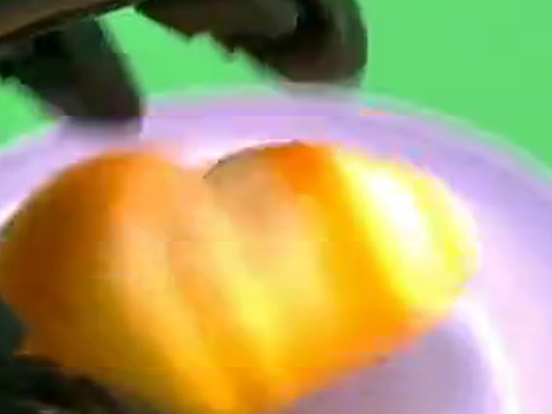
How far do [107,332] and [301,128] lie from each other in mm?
149

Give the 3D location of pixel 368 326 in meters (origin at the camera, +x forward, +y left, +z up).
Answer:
(0.151, -0.017, -0.023)

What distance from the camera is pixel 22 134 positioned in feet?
0.965

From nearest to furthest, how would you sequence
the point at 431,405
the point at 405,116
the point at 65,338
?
the point at 65,338 → the point at 431,405 → the point at 405,116

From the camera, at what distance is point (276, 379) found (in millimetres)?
143

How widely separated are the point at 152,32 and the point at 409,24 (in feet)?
0.398

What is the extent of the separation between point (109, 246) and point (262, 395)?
39 millimetres

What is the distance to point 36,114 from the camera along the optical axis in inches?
12.03

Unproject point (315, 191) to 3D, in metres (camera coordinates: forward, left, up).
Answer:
(0.152, -0.007, 0.003)

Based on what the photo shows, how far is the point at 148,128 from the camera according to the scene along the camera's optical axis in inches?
10.22

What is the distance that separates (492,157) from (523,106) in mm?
78

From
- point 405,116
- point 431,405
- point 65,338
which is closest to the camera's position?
point 65,338

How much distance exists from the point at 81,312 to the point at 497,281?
127 mm

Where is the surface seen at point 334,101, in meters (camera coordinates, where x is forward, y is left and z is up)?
(0.267, -0.020, 0.036)

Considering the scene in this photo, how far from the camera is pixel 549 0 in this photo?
384 mm

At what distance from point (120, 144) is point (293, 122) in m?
0.059

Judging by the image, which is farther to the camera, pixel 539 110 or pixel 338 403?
pixel 539 110

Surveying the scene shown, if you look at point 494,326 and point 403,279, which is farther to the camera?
point 494,326

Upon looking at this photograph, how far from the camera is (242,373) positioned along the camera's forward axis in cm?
13.9

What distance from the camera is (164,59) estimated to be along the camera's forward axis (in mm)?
343

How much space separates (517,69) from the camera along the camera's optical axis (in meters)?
0.328

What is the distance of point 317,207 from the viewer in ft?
0.495

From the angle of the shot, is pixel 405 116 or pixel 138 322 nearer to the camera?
pixel 138 322
